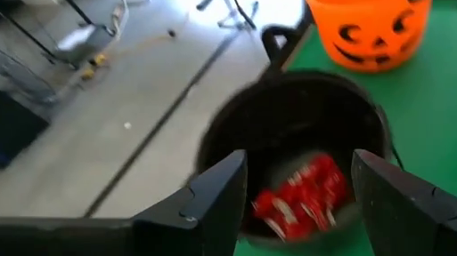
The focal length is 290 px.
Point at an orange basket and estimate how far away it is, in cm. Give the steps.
Position in the image: (370, 22)
Opposite edges: (312, 12), (428, 12)
Size in the image = 428 − 312 = 116 px
Actual size ≈ 15.2 cm
Depth = focal length × actual size ÷ size in the image = 290 × 15.2 ÷ 116 = 38.0 cm
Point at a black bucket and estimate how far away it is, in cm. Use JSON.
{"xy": [302, 114], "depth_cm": 35.0}
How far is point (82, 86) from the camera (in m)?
2.653
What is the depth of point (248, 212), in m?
0.321
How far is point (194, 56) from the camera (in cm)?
233.3
